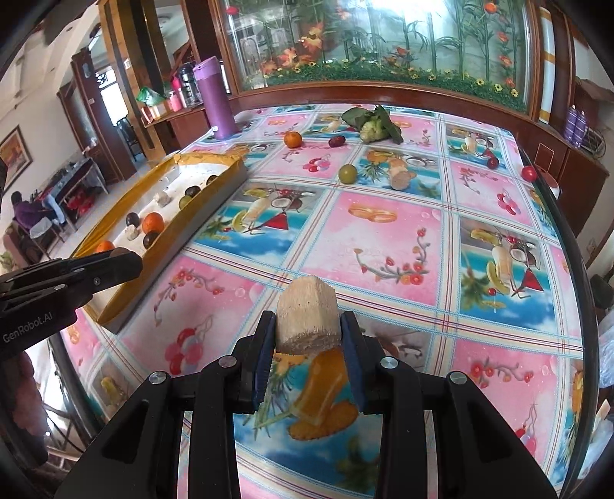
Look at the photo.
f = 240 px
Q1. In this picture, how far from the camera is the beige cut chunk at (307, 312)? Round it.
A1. 10 cm

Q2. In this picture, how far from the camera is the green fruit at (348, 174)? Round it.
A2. 28 cm

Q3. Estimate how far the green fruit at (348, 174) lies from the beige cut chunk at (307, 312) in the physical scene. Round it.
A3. 22 cm

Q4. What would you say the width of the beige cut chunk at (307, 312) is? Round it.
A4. 3 cm

